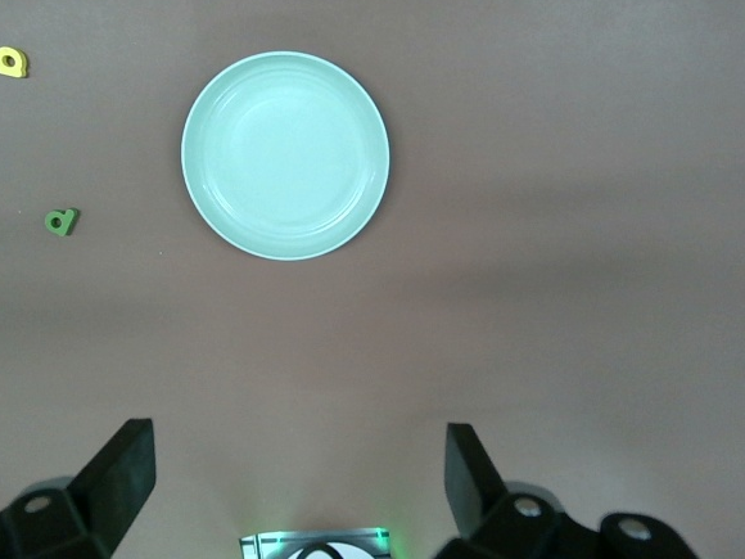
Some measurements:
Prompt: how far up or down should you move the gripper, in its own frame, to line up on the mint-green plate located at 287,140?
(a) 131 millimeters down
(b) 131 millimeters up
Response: b

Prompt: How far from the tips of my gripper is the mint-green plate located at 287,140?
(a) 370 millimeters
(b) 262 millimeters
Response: a

